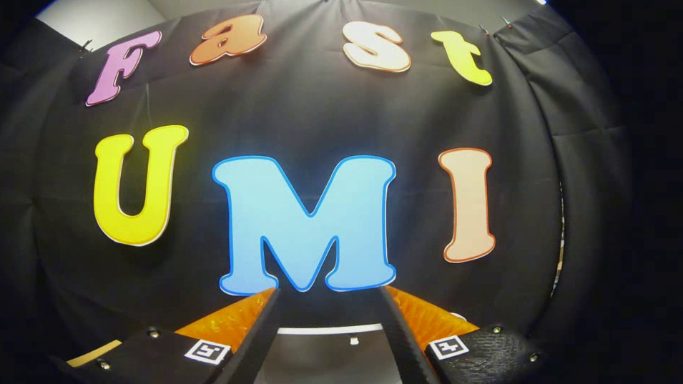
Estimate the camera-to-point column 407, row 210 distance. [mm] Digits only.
430

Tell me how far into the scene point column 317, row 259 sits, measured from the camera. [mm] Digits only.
386

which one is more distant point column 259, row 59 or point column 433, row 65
point column 433, row 65

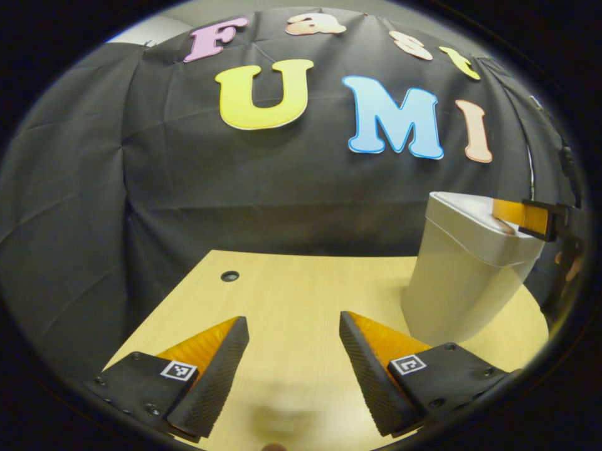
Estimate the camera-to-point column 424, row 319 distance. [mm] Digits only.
297

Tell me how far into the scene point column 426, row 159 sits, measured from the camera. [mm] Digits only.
565

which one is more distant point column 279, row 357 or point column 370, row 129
point column 370, row 129

